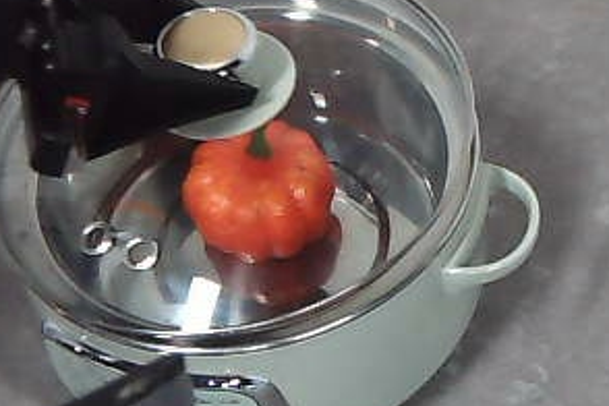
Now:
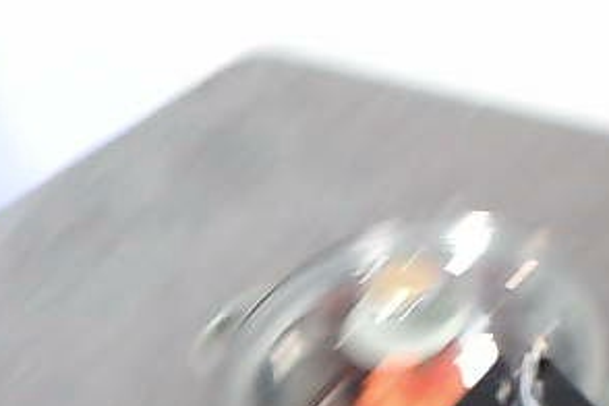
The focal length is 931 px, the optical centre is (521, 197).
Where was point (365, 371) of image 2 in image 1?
[189, 147]
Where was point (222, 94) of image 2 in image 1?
out of view
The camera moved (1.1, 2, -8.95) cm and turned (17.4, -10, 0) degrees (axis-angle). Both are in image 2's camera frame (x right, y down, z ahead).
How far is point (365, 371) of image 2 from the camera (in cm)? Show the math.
Match in image 1: (189, 147)
Lens distortion: small
Without the rotation = (189, 147) rotated by (-17.4, 10, 0) degrees = (357, 431)
Shift in y = 431 − 371 = 60 px
Pixels from centre = 431 − 197 = 234 px
Depth = (focal length × move down − pixels from centre × move ahead) ÷ shift = (931 × 2 − 234 × (-8.95)) ÷ 60 = (1862 − (-2094.3)) ÷ 60 = 3956.3 ÷ 60 = 65.9 cm
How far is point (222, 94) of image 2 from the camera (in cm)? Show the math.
Match in image 1: out of view, so can't triangulate
Depth ≈ 110.7 cm
